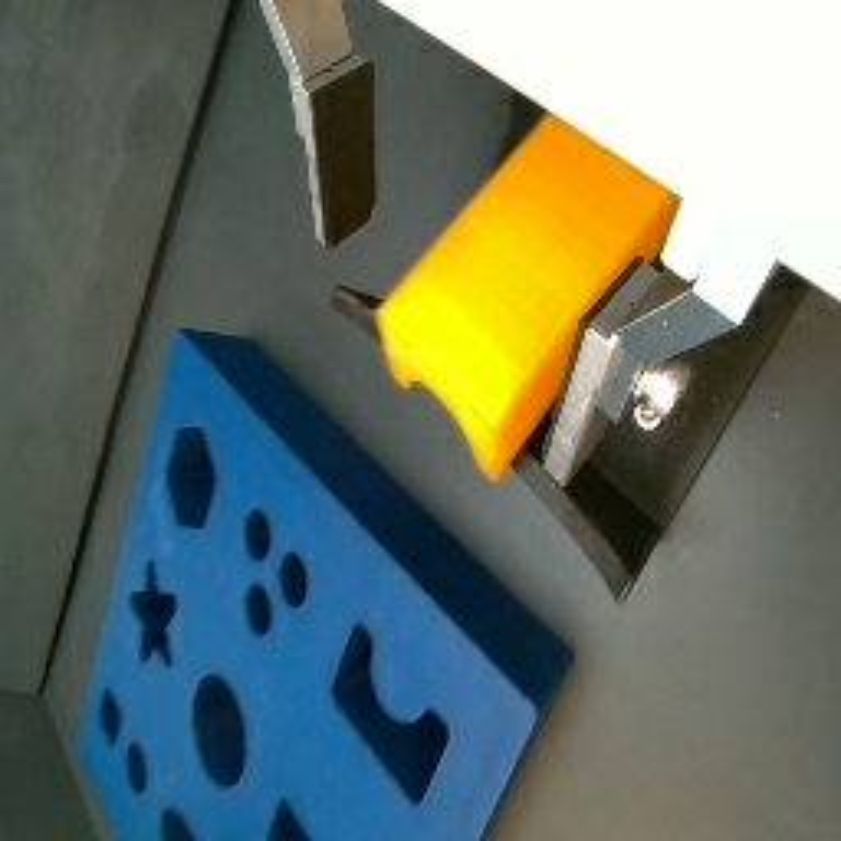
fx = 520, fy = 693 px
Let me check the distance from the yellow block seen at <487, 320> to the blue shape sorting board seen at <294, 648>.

14.7 centimeters.

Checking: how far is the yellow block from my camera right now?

14.6 centimeters.

